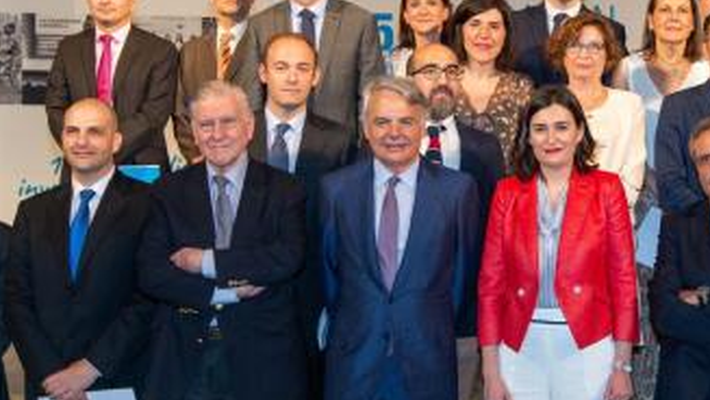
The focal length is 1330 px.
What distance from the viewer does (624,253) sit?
12.1 feet

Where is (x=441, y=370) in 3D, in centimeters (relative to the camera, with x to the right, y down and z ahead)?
(24, 48, 368)

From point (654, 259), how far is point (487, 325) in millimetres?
580

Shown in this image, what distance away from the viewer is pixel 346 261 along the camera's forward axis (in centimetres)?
376

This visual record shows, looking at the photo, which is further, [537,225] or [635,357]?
[635,357]

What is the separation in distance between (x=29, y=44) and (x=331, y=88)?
23.1ft

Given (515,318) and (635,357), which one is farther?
(635,357)

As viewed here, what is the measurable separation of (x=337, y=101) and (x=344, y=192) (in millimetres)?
1028

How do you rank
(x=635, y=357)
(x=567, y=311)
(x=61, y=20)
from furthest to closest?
(x=61, y=20), (x=635, y=357), (x=567, y=311)

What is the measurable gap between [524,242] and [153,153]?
1767mm

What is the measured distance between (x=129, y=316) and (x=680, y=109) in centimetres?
188

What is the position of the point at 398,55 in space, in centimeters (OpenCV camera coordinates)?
(17, -56, 512)

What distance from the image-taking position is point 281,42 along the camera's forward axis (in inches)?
161

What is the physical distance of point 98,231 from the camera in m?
3.95

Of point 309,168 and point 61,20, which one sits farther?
point 61,20

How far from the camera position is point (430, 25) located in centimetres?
502

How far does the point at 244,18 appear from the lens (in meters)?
5.36

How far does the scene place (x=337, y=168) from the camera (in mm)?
4167

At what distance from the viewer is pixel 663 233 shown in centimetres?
381

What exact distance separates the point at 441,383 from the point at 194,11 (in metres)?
8.05

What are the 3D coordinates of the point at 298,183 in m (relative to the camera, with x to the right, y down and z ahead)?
(-0.16, -0.05, 3.85)

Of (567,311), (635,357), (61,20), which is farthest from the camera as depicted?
(61,20)

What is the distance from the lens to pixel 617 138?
4.35 meters
